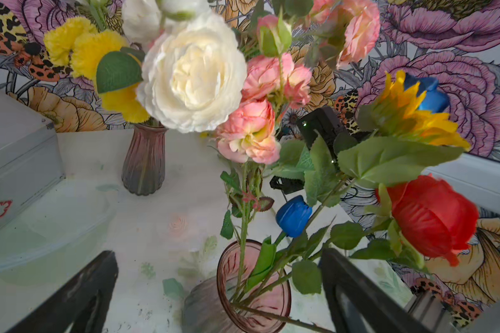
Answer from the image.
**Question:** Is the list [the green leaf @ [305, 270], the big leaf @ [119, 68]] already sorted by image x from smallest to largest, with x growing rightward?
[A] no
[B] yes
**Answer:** A

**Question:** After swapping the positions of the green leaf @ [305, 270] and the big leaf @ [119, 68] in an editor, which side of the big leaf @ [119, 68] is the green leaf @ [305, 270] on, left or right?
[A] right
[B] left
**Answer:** B

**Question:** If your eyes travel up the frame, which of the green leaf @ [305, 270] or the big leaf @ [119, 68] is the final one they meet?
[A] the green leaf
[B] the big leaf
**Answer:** B

